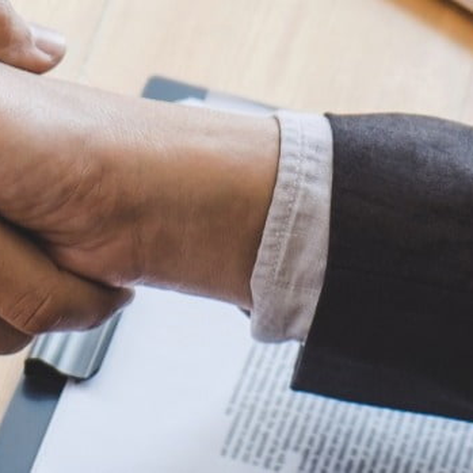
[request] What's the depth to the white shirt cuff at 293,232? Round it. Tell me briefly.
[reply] The white shirt cuff at 293,232 lies at roughly 80 centimeters from the camera.
